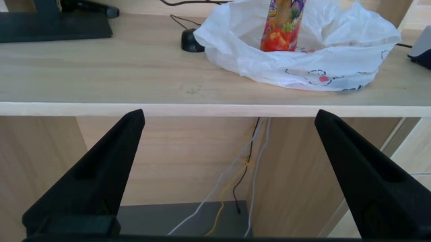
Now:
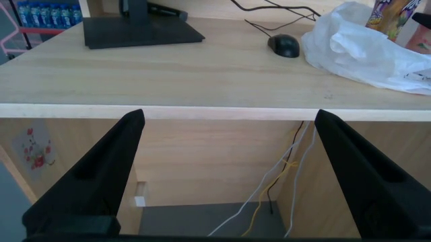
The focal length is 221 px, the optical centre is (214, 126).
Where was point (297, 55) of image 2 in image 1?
[203, 49]
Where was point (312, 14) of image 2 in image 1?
hidden
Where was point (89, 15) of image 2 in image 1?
[7, 10]
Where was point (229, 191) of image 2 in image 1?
[194, 190]
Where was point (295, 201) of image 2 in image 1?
[256, 201]
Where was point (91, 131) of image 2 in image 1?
[11, 128]
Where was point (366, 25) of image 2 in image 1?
[267, 17]
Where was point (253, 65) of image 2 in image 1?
[142, 60]
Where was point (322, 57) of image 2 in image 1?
[210, 51]
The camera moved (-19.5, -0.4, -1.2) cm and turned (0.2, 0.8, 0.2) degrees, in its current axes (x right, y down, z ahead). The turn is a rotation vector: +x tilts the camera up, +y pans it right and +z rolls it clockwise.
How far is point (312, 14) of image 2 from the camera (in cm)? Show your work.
Same point in image 1: hidden, so can't triangulate
Depth ≈ 64.8 cm
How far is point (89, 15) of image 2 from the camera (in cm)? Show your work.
Same point in image 1: (7, 10)
Lens distortion: small
Without the rotation = (7, 10) rotated by (-0.2, -0.8, -0.2) degrees = (1, 10)
Parallax in x = 1 - 89 = -88 px
Pixels from centre = 1 - 214 = -213 px
Depth = (focal length * move right - pixels from centre * move ahead) / parallax = (221 * (-19.5) - (-213) * (-1.2)) / (-88) = (-4309.5 - 255.6) / (-88) = -4565.1 / (-88) = 51.9 cm
